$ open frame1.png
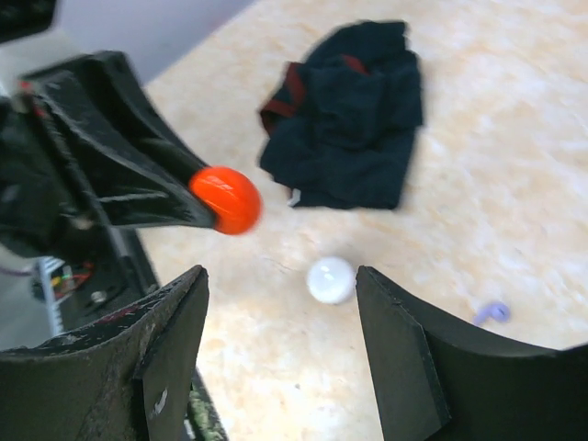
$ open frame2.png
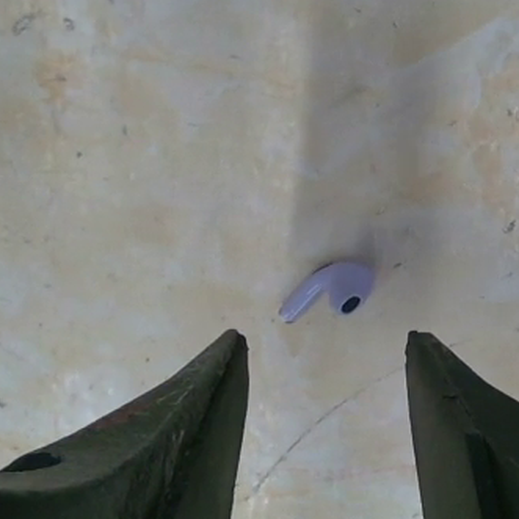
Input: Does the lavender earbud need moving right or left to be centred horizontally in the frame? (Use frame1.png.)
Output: left
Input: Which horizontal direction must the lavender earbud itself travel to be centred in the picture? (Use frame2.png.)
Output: left
